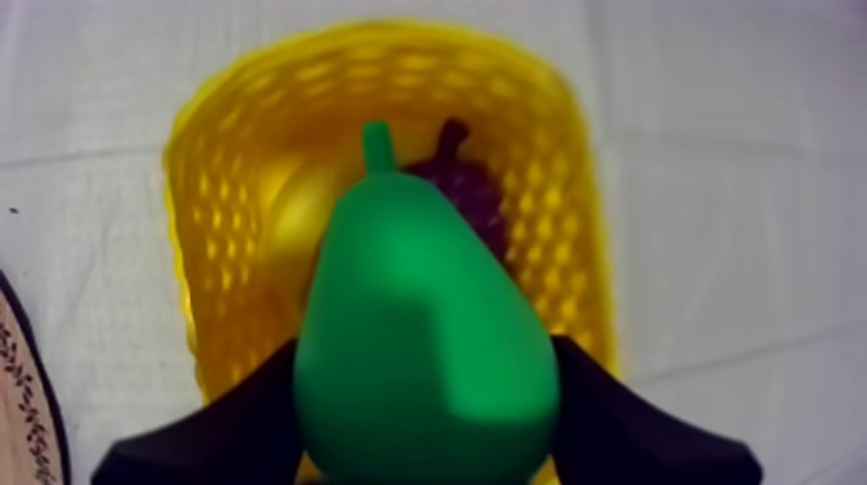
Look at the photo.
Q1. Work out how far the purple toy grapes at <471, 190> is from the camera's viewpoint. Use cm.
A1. Approximately 24.9 centimeters

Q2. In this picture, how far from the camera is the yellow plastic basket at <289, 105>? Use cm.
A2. Approximately 21.6 centimeters

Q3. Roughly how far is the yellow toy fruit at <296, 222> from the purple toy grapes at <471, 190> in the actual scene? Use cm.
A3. Approximately 9.0 centimeters

